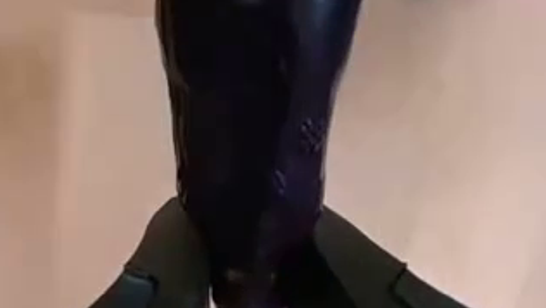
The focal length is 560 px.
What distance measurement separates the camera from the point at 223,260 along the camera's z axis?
0.085 metres

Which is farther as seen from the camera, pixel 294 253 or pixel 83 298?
pixel 83 298

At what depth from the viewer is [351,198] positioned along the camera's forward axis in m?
0.223

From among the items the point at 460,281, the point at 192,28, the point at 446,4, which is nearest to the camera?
the point at 192,28

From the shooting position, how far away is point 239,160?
3.06 inches

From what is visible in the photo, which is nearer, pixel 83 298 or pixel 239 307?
pixel 239 307

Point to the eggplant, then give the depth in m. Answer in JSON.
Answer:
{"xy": [244, 277], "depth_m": 0.087}

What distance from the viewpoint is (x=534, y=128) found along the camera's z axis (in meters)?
0.215

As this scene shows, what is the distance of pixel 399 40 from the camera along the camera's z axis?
20.9cm

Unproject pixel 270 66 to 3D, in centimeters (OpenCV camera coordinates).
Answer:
(-0.1, -1.1, 7.1)

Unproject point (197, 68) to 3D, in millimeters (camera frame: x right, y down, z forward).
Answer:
(-10, -11, 72)

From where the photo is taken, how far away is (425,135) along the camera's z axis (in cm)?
21.7

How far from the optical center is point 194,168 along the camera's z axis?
0.080 meters

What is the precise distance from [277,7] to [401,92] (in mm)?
153

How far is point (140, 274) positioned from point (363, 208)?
160 millimetres

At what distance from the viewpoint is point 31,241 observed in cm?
23.1

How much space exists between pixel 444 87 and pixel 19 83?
164 mm

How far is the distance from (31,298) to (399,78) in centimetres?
18.0
